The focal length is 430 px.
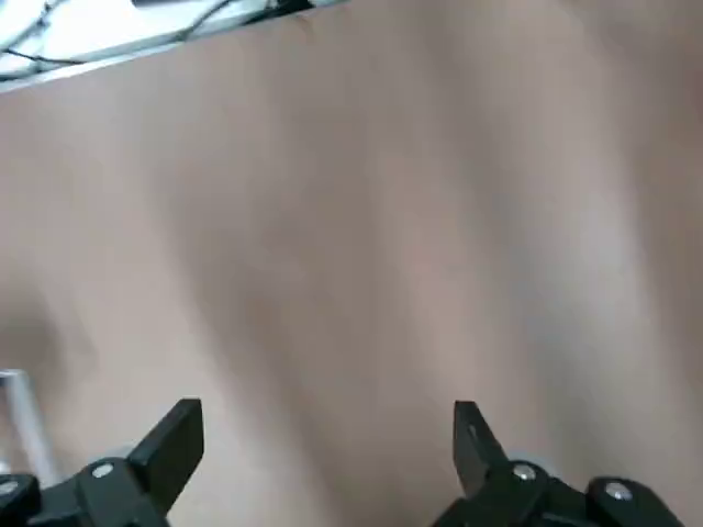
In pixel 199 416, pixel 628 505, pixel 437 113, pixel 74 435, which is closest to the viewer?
pixel 628 505

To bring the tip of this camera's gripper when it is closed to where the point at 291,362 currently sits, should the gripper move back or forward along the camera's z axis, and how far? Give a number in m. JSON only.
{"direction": "forward", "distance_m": 0.261}

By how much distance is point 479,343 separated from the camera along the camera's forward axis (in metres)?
0.46

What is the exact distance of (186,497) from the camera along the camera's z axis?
1.299 feet

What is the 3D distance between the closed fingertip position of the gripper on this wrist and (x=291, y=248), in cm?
27.8

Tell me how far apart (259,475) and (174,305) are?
7.21 inches

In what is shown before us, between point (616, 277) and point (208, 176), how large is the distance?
46.3 centimetres

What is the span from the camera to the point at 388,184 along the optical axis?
0.44 metres

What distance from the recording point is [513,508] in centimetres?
8.1

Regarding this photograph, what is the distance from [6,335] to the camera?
370mm

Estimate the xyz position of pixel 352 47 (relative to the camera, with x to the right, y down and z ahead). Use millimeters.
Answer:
(-1, -228, 436)

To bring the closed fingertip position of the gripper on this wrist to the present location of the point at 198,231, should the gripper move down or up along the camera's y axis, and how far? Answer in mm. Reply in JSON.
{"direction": "up", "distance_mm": 87}

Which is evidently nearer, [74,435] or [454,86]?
[74,435]

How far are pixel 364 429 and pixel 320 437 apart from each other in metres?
0.04

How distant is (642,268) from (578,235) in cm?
9.4

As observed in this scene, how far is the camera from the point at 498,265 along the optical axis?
462mm

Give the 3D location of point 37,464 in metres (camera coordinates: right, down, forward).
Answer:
(-0.277, 0.172, 0.372)

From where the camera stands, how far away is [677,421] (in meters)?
0.50

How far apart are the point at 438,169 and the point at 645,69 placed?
0.29m

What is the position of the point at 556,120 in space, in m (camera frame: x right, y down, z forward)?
(0.230, -0.169, 0.479)

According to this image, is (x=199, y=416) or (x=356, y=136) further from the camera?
(x=356, y=136)

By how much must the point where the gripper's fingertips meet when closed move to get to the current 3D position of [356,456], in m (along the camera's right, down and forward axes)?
(0.011, 0.137, 0.271)

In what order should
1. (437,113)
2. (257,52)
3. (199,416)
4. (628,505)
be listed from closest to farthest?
(628,505)
(199,416)
(257,52)
(437,113)

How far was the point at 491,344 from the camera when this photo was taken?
45.8 centimetres

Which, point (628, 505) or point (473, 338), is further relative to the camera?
point (473, 338)

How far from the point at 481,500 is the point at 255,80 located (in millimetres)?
424

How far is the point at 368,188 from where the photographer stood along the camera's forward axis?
43.5 cm
